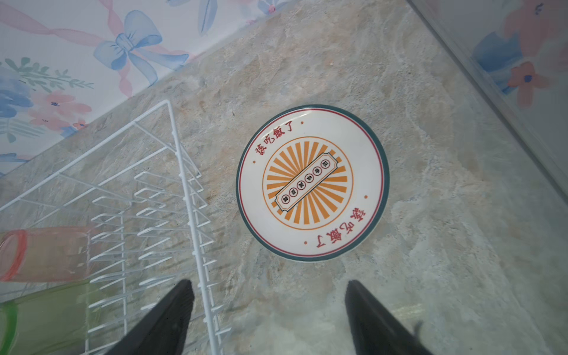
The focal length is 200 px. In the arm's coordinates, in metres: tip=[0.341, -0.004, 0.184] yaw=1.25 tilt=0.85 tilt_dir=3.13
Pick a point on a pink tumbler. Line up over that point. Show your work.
Pink tumbler: at (42, 254)
Spot straight below the gripper: (312, 264)
Error right in the image ~ -0.361 m
Error up in the image ~ 0.014 m
Image right, in the arm's axes = (cos(yaw), sin(yaw)) = (cos(1.25), sin(1.25)) = (0.315, 0.949)
Image up, in the arm's axes = (-sin(yaw), cos(yaw)) = (-0.949, 0.315)
Move = error right * image right + error up * image up = -0.361 * (0.315, 0.949) + 0.014 * (-0.949, 0.315) = (-0.127, -0.338) m
New position = tip + move = (0.341, -0.004) + (-0.127, -0.338) = (0.214, -0.342) m
Distance to move = sqrt((-0.127)**2 + (-0.338)**2) = 0.361 m
Lined up before the move (within 0.02 m)? 0.361 >= 0.02, so no
